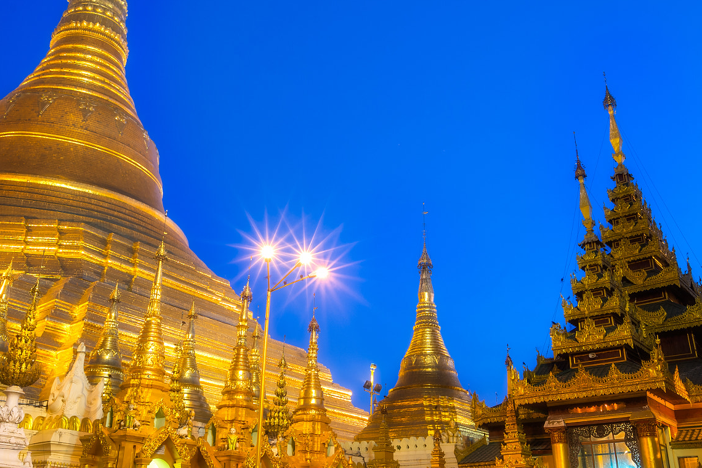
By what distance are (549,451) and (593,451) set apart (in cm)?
213

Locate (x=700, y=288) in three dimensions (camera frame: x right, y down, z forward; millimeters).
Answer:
(15581, 2424, 32216)

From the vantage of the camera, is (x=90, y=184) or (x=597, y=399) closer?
(x=597, y=399)

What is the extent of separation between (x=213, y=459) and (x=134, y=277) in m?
18.2

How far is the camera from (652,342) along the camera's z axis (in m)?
26.7

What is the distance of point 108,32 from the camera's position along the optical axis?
157ft

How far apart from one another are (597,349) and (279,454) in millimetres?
11845

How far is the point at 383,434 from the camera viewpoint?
32535 mm

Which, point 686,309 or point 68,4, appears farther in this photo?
point 68,4

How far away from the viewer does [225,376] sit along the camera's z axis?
31175mm

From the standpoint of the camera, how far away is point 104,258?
113ft

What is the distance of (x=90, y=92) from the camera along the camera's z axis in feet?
145

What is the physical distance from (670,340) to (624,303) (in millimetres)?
2903

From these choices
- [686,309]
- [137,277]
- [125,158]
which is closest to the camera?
[686,309]

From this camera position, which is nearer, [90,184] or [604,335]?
[604,335]

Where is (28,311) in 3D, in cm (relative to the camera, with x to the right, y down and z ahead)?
(-1113, 266, 2482)

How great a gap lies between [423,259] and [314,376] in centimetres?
2486

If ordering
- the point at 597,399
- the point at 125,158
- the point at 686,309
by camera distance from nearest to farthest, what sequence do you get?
1. the point at 597,399
2. the point at 686,309
3. the point at 125,158

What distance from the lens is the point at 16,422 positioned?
15.2 m

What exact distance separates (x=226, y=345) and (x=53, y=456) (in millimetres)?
17487

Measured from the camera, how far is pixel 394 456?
31565mm

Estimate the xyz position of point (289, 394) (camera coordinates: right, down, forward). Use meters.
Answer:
(-3.02, 7.75, 35.15)

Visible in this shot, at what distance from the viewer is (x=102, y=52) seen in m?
46.5
